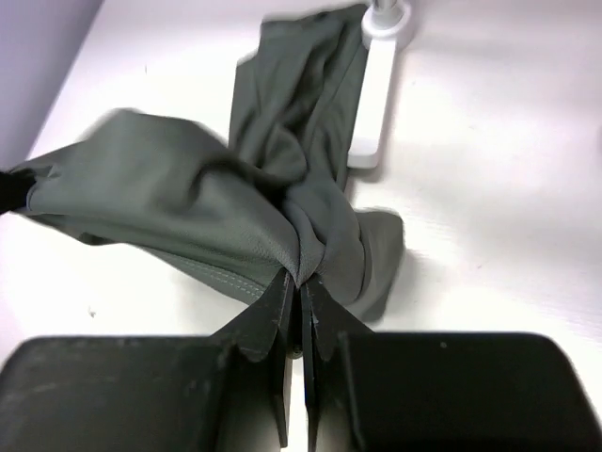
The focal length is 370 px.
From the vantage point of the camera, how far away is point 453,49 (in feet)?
1.327

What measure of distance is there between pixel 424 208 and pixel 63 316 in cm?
46.5

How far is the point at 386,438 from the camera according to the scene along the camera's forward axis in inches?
1.22

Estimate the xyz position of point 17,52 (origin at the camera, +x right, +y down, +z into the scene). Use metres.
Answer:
(-0.478, -0.293, 0.625)

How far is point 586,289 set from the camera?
291 mm

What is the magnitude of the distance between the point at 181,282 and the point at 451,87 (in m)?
0.370

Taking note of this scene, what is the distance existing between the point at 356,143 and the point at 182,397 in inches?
14.68

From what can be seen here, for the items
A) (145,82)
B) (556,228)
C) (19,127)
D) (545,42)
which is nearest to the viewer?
(556,228)

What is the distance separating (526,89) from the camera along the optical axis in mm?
361

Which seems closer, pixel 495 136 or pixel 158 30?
pixel 495 136

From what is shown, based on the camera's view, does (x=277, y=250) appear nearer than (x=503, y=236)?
Yes

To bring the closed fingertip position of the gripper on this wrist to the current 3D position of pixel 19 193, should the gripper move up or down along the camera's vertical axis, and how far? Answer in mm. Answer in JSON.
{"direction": "up", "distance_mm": 43}

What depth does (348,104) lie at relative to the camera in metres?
0.411

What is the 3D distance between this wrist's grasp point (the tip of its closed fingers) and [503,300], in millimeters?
240

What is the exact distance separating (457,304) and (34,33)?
79.3 cm

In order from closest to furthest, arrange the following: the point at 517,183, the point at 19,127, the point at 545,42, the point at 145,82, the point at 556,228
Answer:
the point at 556,228
the point at 517,183
the point at 545,42
the point at 145,82
the point at 19,127

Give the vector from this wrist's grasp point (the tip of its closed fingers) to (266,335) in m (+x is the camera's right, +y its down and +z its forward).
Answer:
(-0.007, 0.003, -0.069)

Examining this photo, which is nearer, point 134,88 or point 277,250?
point 277,250

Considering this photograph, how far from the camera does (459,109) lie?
1.244ft

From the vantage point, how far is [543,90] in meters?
0.355

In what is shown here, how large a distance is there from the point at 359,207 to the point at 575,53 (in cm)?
25.5

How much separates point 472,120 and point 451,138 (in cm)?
2.8

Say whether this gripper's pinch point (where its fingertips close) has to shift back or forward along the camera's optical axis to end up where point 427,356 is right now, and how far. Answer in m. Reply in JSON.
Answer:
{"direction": "back", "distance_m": 0.117}

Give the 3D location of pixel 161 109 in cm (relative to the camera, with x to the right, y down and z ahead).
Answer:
(-20.1, -16.9, 54.3)

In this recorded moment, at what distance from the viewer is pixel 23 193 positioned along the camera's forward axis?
0.887ft

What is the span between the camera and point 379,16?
0.407 metres

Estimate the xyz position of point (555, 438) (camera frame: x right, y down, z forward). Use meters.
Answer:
(0.020, 0.016, 0.028)
